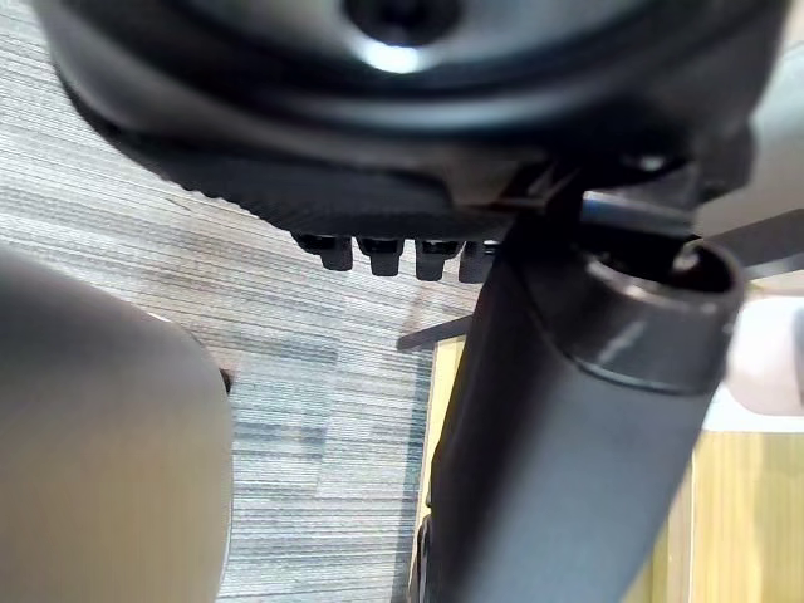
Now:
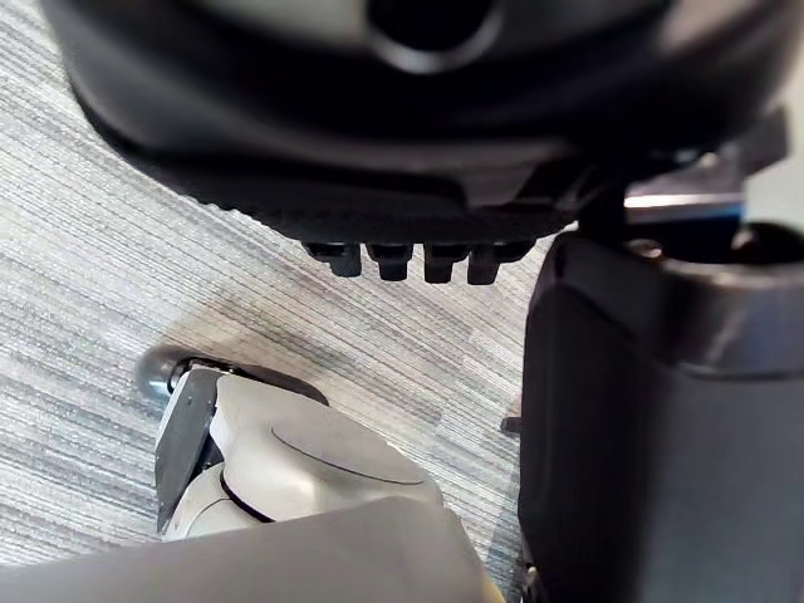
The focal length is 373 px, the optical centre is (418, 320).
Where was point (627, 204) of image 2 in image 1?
moved
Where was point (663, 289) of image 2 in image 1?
on the gripper
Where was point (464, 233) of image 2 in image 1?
on the gripper
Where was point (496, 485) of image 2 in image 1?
[406, 398]
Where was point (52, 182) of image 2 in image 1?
out of view
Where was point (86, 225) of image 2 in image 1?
out of view
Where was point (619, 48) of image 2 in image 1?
on the gripper
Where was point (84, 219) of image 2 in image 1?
out of view
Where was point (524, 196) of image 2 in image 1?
on the gripper
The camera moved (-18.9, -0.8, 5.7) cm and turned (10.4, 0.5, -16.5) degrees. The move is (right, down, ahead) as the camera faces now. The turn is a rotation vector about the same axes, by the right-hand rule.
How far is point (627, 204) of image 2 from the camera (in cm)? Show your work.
Match in image 1: it moved, so can't triangulate
Estimated depth ≈ 4.6 cm
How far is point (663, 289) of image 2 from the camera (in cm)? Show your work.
Match in image 1: it moves with the camera, so can't triangulate
Estimated depth ≈ 3.9 cm
